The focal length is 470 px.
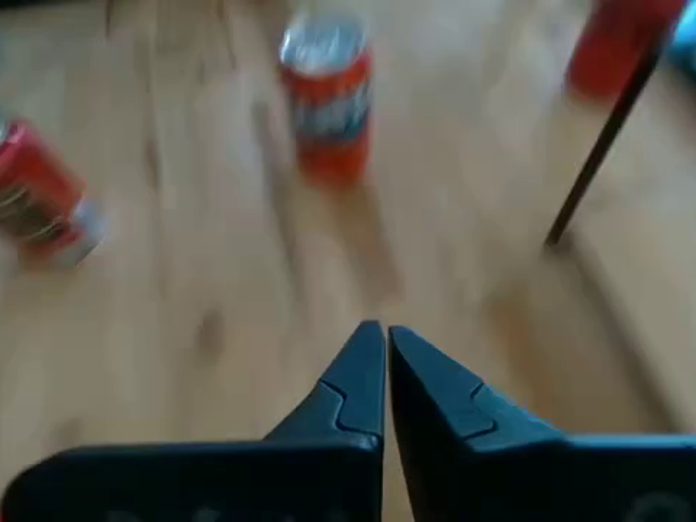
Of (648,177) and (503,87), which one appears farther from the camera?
(503,87)

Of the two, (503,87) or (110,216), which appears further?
(503,87)

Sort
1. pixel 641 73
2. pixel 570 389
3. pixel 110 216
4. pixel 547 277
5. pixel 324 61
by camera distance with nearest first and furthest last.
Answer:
pixel 641 73, pixel 324 61, pixel 570 389, pixel 547 277, pixel 110 216

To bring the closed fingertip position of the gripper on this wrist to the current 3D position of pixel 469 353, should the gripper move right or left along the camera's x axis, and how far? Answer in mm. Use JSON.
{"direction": "right", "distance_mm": 76}

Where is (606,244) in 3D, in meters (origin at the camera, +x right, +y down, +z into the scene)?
(0.179, -0.012, 0.322)

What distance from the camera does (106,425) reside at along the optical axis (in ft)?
1.049

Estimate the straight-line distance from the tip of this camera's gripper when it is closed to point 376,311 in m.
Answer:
0.246

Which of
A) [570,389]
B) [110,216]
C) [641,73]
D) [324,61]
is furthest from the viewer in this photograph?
[110,216]

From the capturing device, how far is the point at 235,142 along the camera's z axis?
0.431m

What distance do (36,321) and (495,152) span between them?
1.306 feet

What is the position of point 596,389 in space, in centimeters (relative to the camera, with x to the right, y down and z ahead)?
(17.2, 8.9, 32.3)

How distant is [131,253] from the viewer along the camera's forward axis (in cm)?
38.0

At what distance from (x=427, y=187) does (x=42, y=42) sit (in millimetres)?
441

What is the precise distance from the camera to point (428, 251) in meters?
0.375

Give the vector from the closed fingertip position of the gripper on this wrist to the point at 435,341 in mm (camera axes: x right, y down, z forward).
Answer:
(52, 40, 232)

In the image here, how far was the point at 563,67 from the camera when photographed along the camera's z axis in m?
0.464

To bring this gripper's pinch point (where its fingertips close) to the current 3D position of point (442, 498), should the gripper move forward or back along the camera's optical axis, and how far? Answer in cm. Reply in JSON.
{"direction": "back", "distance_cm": 4.4}

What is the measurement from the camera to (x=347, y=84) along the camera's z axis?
0.305 m

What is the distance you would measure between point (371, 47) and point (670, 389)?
1.308 ft

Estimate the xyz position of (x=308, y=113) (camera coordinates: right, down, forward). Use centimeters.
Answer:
(-2.7, -10.1, 32.4)

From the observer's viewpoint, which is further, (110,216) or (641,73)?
(110,216)

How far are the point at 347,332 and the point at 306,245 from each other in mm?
80

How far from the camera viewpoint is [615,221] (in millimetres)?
330

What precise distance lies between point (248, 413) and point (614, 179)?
1.160 ft

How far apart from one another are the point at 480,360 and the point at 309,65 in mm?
231

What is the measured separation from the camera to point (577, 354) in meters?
0.334

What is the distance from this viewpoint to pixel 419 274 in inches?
14.41
